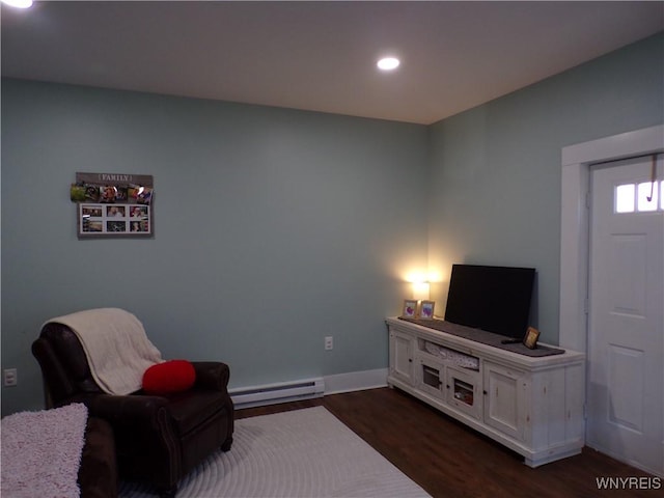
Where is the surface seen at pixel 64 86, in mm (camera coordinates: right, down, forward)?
(-1935, -1176, 3096)

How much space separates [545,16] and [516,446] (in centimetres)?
248

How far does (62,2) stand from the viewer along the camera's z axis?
2041mm

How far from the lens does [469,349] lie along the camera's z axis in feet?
10.1

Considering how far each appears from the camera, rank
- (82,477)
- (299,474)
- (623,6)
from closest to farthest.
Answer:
(82,477), (623,6), (299,474)

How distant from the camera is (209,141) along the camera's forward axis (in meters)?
3.48

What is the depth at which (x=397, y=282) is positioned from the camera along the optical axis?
418cm

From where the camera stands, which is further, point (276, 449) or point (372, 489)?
point (276, 449)

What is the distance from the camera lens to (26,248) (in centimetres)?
300

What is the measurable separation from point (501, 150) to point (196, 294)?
2718mm

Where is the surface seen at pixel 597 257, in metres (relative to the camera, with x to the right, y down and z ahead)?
(1.73, 0.06, 2.79)

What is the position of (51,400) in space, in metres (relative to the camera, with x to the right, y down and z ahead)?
(-1.61, 0.87, 2.45)

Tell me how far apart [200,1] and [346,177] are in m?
2.13

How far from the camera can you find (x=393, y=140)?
4137 millimetres

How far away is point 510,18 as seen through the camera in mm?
2207

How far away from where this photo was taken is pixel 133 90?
10.7 ft

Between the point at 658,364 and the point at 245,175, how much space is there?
3114 millimetres

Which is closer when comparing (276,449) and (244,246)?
(276,449)

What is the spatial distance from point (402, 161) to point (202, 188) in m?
1.91

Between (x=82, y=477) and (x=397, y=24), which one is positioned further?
(x=397, y=24)

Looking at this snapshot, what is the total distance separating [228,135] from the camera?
354 cm

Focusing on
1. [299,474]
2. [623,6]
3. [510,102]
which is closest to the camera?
[623,6]

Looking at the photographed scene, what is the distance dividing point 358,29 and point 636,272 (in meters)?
2.16
